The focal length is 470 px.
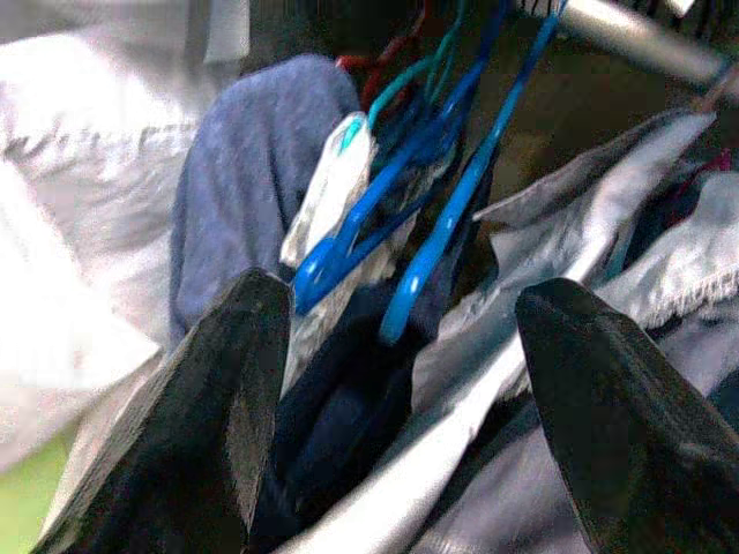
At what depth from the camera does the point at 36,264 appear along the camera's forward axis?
0.728 ft

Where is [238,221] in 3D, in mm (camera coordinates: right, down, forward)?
(-58, -22, 207)

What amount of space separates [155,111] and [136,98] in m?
0.01

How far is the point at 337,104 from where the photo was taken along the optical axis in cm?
22.1

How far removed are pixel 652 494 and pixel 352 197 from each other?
0.16m

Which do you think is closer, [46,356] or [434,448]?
[434,448]

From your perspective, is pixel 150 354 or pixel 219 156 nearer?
pixel 219 156

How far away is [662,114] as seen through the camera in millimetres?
327

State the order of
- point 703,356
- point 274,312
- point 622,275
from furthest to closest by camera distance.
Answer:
1. point 622,275
2. point 703,356
3. point 274,312

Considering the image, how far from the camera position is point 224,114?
19.4 cm

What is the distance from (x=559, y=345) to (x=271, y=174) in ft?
0.54

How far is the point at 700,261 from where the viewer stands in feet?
0.62

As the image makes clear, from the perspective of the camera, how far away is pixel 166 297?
309mm

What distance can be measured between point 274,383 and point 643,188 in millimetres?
296

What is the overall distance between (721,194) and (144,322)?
315mm

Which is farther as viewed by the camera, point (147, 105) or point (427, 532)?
point (147, 105)

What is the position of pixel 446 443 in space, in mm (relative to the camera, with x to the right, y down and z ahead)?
(28, 63, 171)

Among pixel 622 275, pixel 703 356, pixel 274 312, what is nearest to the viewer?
pixel 274 312

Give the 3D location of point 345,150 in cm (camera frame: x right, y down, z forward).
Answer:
(-1.0, -5.2, 20.1)

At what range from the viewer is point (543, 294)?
9.3 centimetres

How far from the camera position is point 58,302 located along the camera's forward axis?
0.23 meters

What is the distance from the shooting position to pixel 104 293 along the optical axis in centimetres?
25.8

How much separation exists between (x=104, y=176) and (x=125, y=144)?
2.1 cm
